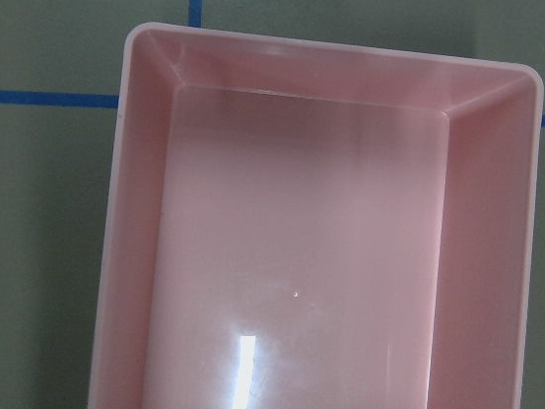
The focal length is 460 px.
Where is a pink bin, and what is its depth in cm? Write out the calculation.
Position in the image: (134, 239)
Edges: (106, 218), (530, 256)
Apparent span = √((530 − 106)² + (256 − 218)²) = 426 px
True span ≈ 24.9 cm
Distance from the camera = focal length × true span / apparent span = 460 × 24.9 / 426 = 26.9 cm
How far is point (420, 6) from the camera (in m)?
0.370
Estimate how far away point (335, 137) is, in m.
0.361
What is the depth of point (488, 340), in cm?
29.9
